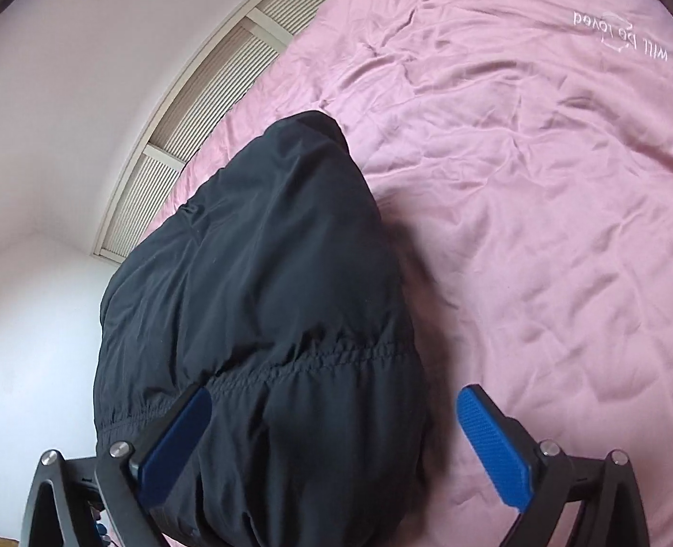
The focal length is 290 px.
**Okay, the surface at [367, 114] versus the surface at [271, 416]: which one's closer to the camera?**
surface at [271, 416]

**Say which is more distant from the camera: the surface at [108, 408] or the pink sheet located at [554, 216].**
surface at [108, 408]

**What depth would a depth sensor at the camera report for the surface at [432, 169]? [cm] Number only.**
25.0

**Give an estimate of the distance between the surface at [432, 169] and the surface at [303, 502]. [cm] Number only.**
27.2

**Looking at this photo, would you say the surface at [303, 502] is nearer to the camera than the surface at [186, 349]? Return a boolean.**
true

**What is the distance between the pink sheet located at [554, 216] and the surface at [367, 114], measured point to point? [cm] Number only.**
27.2

**Can you tell how far the surface at [454, 444] is from the camera? [cm] Number only.**
14.5

